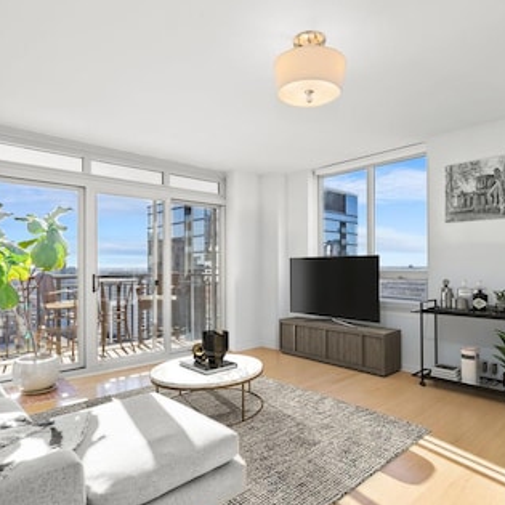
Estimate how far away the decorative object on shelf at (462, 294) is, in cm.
380.9
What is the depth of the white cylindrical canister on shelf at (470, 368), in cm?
363.7
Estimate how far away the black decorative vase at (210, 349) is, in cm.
316.8
